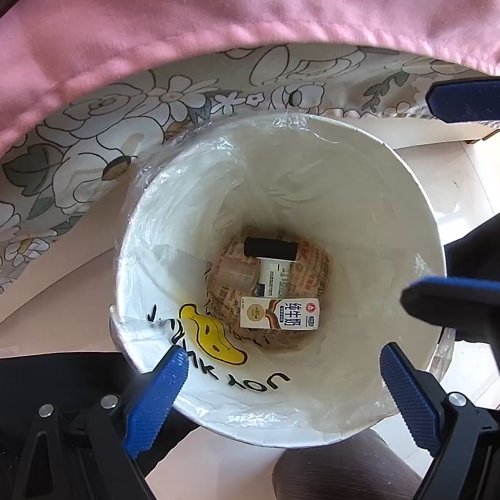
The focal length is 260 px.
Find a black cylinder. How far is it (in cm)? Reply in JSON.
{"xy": [270, 247], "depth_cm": 41.0}
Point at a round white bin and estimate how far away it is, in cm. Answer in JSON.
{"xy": [401, 201], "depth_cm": 19.8}
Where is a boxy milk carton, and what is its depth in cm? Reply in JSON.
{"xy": [279, 313], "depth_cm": 39.0}
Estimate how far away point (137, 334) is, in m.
0.151
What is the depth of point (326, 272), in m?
0.416
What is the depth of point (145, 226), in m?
0.154
